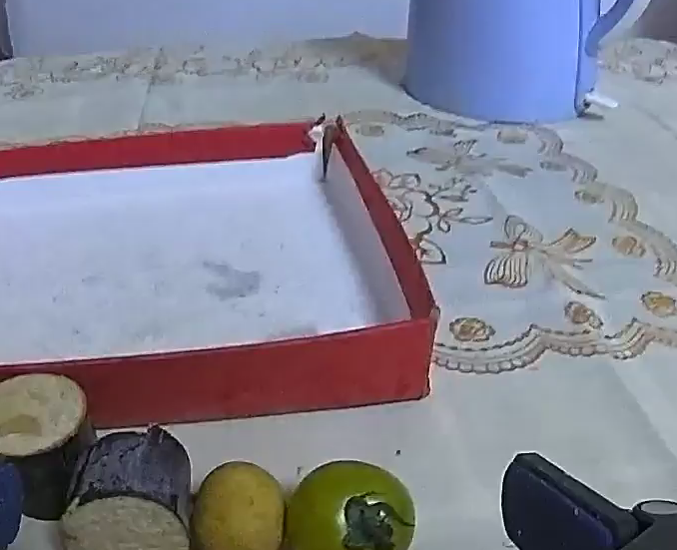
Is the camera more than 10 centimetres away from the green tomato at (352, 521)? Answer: Yes
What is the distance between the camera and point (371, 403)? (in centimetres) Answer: About 25.6 centimetres
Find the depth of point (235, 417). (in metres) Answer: About 0.246 metres
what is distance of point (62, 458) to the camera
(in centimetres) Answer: About 19.6 centimetres
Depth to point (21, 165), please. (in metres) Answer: About 0.370 metres
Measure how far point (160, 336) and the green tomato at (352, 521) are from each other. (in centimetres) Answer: About 13.5 centimetres
